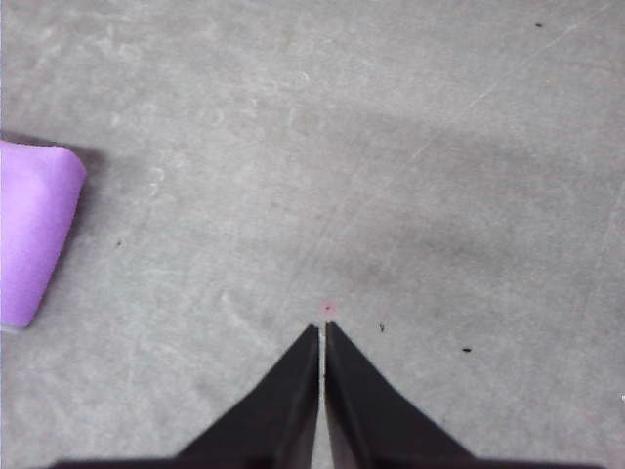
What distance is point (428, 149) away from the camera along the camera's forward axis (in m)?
0.313

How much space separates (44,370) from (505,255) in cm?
31.7

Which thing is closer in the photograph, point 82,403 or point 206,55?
point 82,403

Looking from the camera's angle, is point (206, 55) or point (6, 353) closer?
point (6, 353)

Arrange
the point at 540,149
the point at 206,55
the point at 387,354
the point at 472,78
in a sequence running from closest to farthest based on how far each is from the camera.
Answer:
1. the point at 387,354
2. the point at 540,149
3. the point at 472,78
4. the point at 206,55

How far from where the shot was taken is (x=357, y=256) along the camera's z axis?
0.298m

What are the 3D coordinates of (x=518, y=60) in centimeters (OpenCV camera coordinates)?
(14.4, -12.6, 32.4)

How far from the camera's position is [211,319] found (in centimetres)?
29.7

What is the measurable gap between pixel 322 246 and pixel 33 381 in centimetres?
21.5

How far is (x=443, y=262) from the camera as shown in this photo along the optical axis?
290 mm

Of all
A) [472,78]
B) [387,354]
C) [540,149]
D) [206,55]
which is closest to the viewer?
[387,354]

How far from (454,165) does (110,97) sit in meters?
0.271

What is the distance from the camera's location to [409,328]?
0.281m

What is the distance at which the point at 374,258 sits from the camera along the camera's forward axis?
0.296 metres

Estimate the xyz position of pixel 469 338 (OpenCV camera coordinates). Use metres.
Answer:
(0.092, 0.066, 0.276)

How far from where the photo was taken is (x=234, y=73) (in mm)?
347

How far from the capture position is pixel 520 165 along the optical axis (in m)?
0.303

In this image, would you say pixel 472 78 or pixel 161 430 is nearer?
pixel 161 430

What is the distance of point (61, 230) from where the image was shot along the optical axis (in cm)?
30.5

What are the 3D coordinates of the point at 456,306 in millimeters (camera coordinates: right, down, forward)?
(86, 47, 282)

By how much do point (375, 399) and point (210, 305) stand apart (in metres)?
0.233

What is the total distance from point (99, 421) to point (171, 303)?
0.282ft

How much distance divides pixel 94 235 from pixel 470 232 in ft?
0.870
